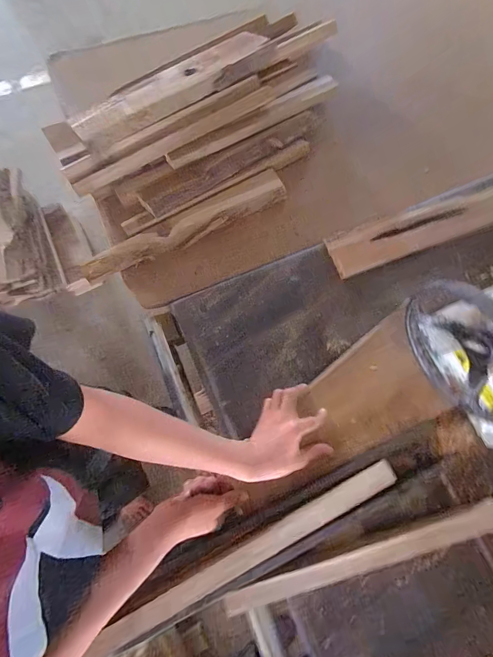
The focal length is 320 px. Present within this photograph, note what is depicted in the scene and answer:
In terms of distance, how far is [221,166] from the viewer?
70.9 cm

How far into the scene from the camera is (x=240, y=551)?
0.488m

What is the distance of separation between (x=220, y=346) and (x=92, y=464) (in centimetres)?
28.0

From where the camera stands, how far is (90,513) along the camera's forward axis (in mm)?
418

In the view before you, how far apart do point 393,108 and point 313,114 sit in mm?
627

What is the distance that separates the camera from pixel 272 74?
2.390 feet

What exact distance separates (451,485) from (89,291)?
4.840ft

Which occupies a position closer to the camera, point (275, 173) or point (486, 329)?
point (486, 329)

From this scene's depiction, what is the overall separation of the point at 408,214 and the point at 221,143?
0.447 m

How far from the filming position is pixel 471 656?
1.674 feet

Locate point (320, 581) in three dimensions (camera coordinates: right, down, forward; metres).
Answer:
(0.111, 0.372, 0.499)

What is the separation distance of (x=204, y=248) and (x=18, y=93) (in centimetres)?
208.3

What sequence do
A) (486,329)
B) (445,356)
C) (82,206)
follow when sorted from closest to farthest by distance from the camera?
(486,329)
(445,356)
(82,206)

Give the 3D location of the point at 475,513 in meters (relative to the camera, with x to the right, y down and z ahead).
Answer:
(0.370, 0.296, 0.529)

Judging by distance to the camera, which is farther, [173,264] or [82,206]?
[82,206]

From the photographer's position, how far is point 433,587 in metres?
0.532

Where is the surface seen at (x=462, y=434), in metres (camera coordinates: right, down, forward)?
(0.385, 0.186, 0.576)

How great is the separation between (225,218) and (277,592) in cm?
67.0

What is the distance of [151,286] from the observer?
70.7 cm

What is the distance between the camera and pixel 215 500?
0.512 meters

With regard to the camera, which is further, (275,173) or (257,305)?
(275,173)

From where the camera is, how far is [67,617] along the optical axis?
391mm

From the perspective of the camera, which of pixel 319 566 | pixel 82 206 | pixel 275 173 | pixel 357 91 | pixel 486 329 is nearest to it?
pixel 486 329
